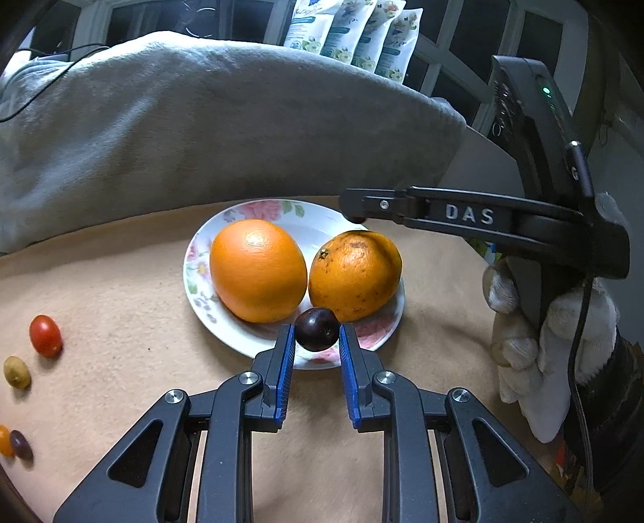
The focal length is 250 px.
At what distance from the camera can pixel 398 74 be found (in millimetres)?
371

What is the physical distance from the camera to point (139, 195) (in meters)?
0.179

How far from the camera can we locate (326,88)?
0.674 feet

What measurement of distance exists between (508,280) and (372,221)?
0.220m

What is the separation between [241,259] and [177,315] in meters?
0.075

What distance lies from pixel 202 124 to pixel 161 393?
0.210 m

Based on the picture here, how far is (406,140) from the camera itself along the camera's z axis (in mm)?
298

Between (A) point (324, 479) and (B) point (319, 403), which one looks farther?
(B) point (319, 403)

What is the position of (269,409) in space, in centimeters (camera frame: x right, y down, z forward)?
(-1.5, 4.5, 6.9)

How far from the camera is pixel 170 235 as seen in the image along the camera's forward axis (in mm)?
208

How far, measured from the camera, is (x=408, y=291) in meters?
0.243

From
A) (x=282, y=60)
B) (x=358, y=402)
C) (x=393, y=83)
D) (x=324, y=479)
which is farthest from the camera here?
(x=393, y=83)

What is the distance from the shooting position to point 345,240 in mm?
172

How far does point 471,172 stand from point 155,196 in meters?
0.550

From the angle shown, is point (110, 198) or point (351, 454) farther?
point (110, 198)

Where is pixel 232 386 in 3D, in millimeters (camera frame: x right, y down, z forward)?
(-28, 40, 73)

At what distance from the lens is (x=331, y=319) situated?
121mm

